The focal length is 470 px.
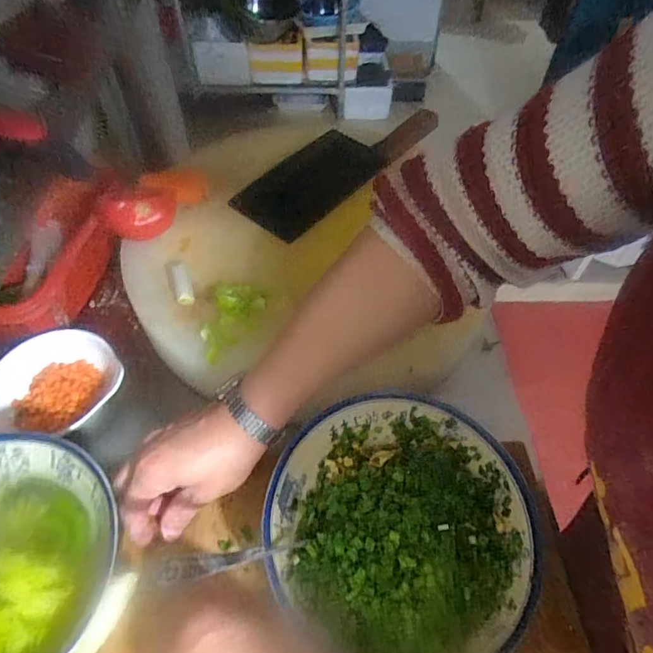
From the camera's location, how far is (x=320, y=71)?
2.386 metres

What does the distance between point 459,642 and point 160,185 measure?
49.9 centimetres

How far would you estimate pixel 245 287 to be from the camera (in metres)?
0.467

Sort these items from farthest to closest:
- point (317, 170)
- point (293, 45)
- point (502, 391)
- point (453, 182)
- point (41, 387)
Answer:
point (293, 45)
point (317, 170)
point (502, 391)
point (41, 387)
point (453, 182)

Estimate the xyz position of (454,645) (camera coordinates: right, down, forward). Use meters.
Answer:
(0.080, 0.198, 0.304)

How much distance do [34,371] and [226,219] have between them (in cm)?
24.8

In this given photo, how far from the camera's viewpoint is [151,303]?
472 mm

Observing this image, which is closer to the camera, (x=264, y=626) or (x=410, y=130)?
(x=264, y=626)

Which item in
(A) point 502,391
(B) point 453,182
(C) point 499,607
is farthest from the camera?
(A) point 502,391

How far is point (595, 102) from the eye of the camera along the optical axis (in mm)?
219

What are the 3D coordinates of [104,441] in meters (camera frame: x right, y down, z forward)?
(-0.214, 0.109, 0.470)

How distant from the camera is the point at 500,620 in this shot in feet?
1.018

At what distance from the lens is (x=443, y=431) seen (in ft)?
1.274

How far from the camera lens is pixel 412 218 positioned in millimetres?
294

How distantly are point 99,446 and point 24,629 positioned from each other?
0.159 m

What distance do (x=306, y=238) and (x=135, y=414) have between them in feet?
0.842

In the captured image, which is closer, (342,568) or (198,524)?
(342,568)

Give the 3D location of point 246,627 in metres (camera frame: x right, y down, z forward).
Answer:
(-0.046, 0.176, 0.290)

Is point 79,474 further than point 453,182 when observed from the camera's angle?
Yes

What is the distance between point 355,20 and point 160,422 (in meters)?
2.529

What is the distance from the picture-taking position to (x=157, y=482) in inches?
13.50

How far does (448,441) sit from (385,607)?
12.8cm

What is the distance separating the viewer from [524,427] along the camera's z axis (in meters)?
0.533
